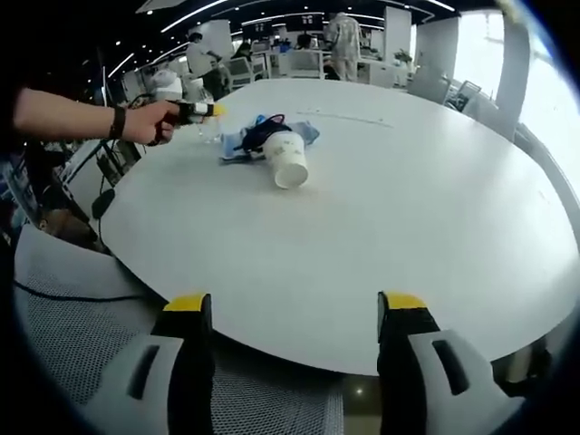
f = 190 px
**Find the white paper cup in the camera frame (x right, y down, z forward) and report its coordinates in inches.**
(-0.5, -4.3, 11.3)

